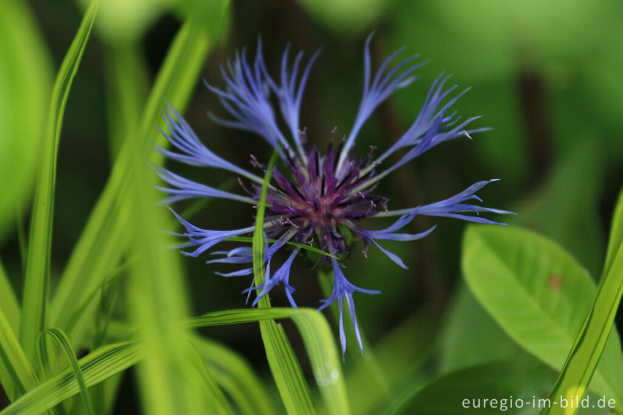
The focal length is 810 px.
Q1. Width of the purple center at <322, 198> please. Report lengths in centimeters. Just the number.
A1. 2.2

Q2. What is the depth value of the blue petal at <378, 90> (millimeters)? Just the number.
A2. 158

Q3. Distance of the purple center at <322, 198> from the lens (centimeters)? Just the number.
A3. 13.8

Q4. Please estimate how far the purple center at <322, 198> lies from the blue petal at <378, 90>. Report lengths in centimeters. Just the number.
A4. 3.1

